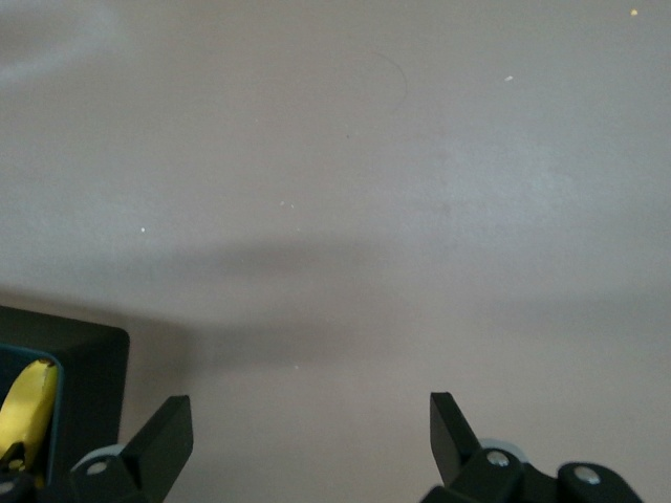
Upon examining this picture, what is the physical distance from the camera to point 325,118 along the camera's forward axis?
0.367 m

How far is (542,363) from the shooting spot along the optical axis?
1.205ft

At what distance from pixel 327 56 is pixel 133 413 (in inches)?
15.45

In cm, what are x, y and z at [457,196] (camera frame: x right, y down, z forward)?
(10.7, -5.1, 36.3)

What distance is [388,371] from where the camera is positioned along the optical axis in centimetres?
37.9

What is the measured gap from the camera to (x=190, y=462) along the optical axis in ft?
1.316

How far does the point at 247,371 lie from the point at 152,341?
99 mm

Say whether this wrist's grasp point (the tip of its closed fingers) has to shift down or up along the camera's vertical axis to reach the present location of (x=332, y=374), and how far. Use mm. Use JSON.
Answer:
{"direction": "down", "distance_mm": 55}

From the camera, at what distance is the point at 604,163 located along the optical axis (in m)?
0.351

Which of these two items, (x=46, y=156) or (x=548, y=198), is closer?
(x=548, y=198)

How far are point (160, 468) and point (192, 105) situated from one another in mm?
335

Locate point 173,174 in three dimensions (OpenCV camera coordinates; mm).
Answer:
(-156, -74, 382)

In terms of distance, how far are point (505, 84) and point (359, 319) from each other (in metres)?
0.246

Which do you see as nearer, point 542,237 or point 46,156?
point 542,237

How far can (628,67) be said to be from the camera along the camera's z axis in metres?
0.344

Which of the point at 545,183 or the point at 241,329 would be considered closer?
the point at 545,183

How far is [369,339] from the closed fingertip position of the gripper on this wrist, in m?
0.219

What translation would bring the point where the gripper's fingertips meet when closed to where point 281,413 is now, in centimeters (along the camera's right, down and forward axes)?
(-4.4, 9.5, 22.7)

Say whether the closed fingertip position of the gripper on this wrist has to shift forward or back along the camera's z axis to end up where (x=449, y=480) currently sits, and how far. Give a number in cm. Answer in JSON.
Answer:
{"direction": "back", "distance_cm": 4.6}

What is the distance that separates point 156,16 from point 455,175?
31.3 centimetres

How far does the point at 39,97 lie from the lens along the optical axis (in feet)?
1.273

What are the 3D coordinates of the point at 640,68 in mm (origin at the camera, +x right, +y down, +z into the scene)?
(258, -158, 344)

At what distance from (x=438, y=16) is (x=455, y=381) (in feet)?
1.080

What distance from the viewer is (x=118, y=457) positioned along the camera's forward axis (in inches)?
4.28

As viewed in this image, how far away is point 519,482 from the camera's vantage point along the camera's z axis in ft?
0.315
